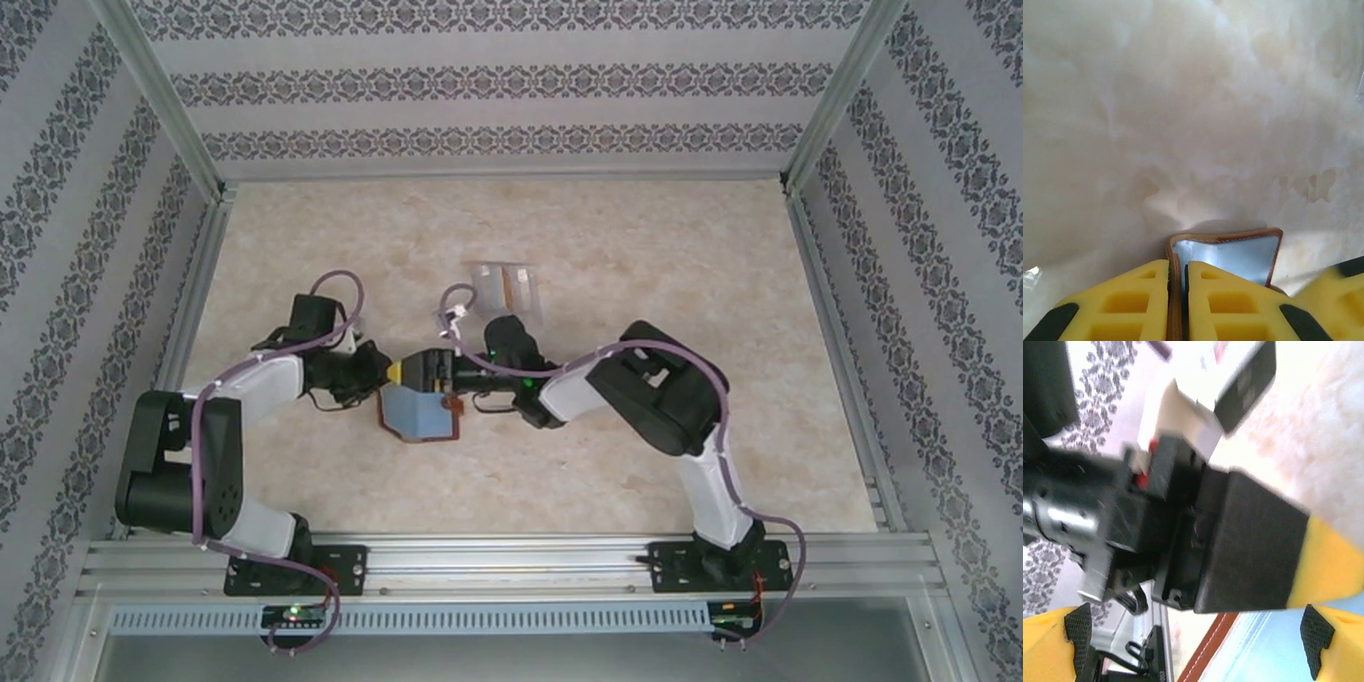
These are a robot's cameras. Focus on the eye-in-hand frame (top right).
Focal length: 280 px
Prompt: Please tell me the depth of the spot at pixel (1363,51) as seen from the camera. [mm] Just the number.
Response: 196

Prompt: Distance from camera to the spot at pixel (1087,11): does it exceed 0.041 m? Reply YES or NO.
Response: YES.

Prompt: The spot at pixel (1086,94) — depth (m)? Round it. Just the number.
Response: 0.09

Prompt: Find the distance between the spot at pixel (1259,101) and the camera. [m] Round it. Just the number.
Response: 0.14

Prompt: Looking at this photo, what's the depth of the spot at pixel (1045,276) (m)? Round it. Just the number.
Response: 0.09

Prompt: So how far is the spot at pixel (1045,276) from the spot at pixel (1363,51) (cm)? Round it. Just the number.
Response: 23

